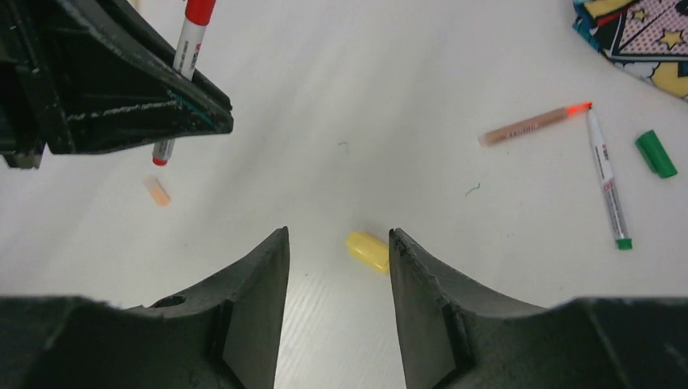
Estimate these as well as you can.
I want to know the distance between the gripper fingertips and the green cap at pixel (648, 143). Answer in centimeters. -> Around 30.5 cm.
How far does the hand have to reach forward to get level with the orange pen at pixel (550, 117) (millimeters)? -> Around 177 mm.
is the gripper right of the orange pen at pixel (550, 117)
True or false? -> False.
